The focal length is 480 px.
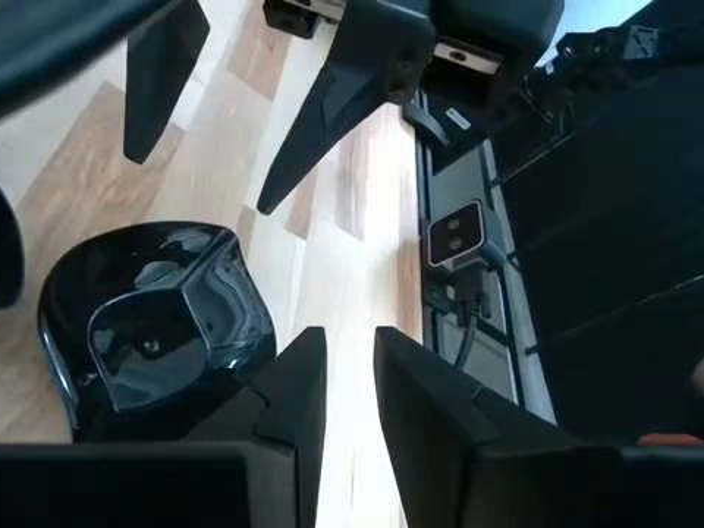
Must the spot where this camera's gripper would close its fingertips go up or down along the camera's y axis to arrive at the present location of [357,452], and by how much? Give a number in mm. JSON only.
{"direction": "down", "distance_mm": 73}

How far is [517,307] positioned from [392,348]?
7.906 feet

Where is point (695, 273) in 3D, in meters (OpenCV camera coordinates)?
(1.265, 0.036, 1.861)

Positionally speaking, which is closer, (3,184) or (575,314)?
(3,184)

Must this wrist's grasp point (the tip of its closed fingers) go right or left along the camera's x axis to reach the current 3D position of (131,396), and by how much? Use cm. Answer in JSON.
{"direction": "left", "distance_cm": 6.9}

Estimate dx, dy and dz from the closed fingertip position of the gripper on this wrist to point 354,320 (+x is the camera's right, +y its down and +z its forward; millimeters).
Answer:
(0, 12, 166)

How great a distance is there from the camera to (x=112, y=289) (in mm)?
151

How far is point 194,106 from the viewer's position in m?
0.267

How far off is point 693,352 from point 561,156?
47.47 inches

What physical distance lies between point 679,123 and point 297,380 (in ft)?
8.440

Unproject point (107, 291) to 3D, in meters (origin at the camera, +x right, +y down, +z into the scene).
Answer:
(-0.081, 0.009, 0.151)

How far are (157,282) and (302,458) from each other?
11.8cm

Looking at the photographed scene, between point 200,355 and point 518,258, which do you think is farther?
point 518,258

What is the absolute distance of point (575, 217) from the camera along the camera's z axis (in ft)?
7.750

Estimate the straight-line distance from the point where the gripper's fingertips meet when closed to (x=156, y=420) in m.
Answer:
0.077

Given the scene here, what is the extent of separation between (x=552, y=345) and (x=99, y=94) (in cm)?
223.7

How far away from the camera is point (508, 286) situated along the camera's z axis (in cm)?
242.3

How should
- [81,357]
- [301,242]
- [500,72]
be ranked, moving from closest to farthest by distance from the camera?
[81,357]
[500,72]
[301,242]

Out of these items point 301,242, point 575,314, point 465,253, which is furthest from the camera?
point 575,314

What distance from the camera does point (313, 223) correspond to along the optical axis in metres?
0.291

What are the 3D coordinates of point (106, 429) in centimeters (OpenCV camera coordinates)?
(-7.5, 5.1, 13.8)

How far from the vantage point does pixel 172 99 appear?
0.624 feet

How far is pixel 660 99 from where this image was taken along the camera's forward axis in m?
2.266

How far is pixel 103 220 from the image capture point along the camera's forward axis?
19.6 centimetres

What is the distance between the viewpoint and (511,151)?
2901mm

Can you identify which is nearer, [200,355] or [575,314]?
[200,355]

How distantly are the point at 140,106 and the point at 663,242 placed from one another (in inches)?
88.65
